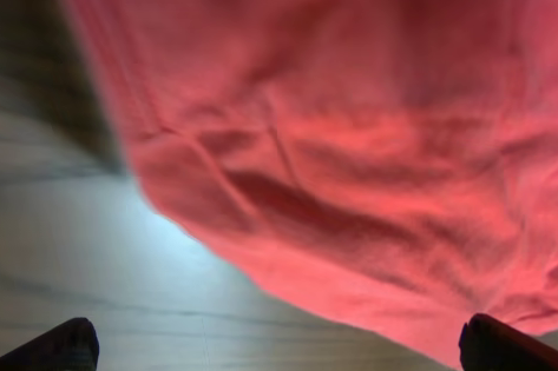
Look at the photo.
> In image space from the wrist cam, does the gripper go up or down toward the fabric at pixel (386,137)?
up
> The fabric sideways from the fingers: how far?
3.8 centimeters to the right
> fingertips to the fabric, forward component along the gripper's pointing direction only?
approximately 6.0 centimeters
